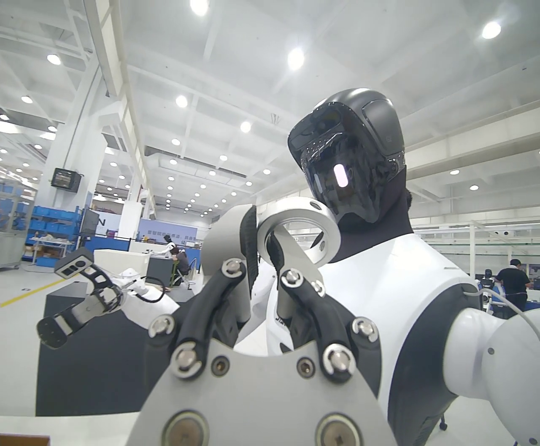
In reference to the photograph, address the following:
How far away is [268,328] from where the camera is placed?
1.098 ft

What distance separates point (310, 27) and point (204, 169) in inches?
214.77

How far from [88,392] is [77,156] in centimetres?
560.8

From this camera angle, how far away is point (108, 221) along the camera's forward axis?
6321mm

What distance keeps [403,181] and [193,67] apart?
5.279 metres

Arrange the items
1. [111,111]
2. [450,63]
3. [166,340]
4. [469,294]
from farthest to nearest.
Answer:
[111,111], [450,63], [469,294], [166,340]

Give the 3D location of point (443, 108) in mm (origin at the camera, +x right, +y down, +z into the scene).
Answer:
(3615, -2342, 3754)

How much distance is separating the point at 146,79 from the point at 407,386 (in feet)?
20.355

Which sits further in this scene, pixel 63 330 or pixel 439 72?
pixel 439 72

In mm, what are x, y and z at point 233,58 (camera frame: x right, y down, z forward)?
(-597, -3344, 3894)

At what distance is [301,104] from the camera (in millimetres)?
4652

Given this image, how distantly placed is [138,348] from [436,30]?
207.58 inches

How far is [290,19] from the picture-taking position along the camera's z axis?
314.8 cm

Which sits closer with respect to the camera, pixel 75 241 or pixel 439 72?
pixel 439 72

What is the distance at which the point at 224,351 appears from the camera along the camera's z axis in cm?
6.3

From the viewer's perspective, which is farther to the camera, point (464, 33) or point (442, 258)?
point (464, 33)

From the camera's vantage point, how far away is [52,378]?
864 millimetres

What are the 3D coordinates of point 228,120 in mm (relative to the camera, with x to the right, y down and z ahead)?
(-935, -2790, 5296)

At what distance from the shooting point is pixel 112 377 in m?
0.973

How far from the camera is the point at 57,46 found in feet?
11.705

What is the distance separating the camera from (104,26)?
10.507 feet

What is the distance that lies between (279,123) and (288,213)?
5710 millimetres

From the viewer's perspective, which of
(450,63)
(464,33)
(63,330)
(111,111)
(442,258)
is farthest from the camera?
(111,111)
